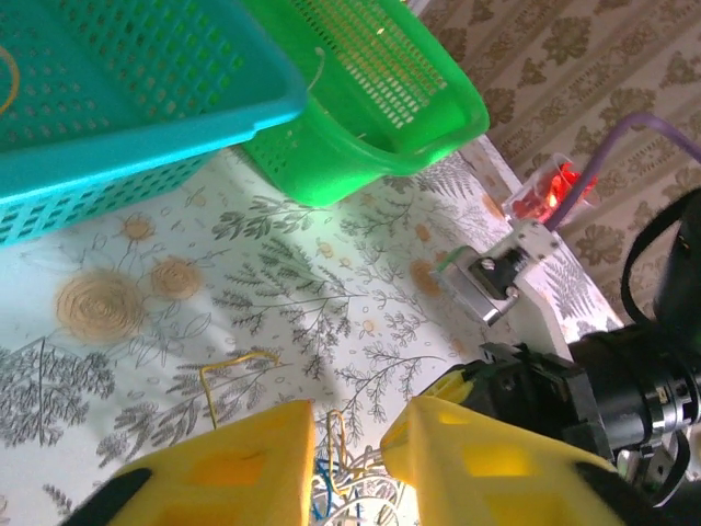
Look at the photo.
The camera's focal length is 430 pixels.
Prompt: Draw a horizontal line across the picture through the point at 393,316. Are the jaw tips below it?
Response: Yes

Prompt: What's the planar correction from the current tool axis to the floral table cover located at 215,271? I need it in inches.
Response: Left by 3.5 inches, down by 1.9 inches

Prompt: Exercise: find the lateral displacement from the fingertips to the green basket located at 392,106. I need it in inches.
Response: Right by 1.5 inches

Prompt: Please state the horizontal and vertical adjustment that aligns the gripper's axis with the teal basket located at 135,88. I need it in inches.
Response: Left by 5.8 inches, up by 2.1 inches

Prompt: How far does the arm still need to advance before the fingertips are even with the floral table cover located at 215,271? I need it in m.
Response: 0.169 metres

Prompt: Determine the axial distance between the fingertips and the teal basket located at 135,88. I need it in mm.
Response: 230 millimetres

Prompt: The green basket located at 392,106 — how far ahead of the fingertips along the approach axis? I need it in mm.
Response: 430 millimetres

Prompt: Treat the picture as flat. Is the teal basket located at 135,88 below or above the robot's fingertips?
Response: Above

